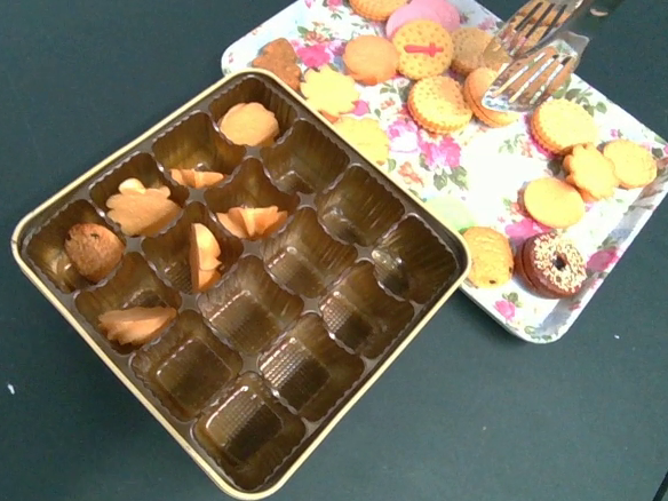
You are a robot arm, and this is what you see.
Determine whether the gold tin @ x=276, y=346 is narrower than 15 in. Yes.
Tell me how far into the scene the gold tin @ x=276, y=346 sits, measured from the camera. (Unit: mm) Roughly 286 mm.
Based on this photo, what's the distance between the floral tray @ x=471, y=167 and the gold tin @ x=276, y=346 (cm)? Roughly 19.7 cm.
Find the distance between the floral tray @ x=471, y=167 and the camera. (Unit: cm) Roughly 35.7 cm.
